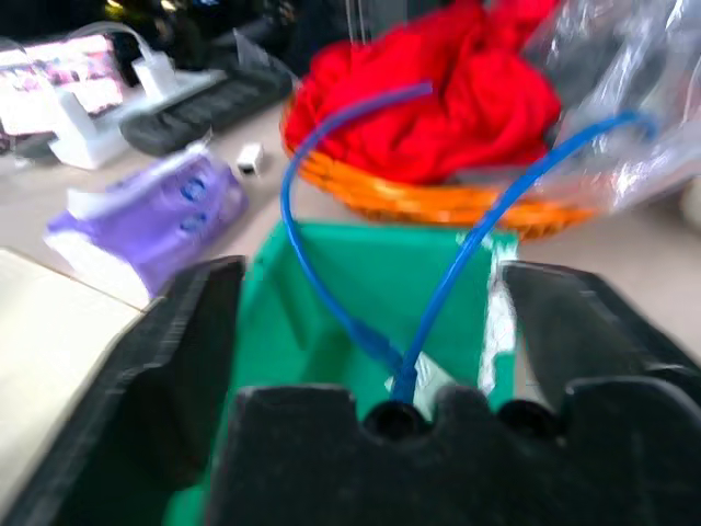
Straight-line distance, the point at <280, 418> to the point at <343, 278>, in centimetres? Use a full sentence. The 3D distance between the point at <280, 418> and the point at <343, 278> comes to 16.5 cm.
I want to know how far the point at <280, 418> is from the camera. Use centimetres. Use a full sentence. The camera sees the point at <280, 418> at a depth of 5.1 cm.
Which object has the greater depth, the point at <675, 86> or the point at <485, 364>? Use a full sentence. Of the point at <675, 86> and the point at <485, 364>, the one with the larger depth is the point at <675, 86>.
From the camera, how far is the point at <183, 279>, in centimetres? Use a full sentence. The range from the camera to the point at <183, 279> is 7.6 cm.
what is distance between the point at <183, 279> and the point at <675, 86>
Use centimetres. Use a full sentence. Going straight from the point at <183, 279> to the point at <675, 86> covers 20.9 cm.
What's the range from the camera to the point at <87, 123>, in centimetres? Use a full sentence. From where the picture was taken, the point at <87, 123> is about 48.3 cm away.
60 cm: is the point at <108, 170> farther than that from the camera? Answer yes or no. no
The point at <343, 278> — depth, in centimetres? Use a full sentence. The z-distance from the camera to the point at <343, 278> is 21.5 cm.
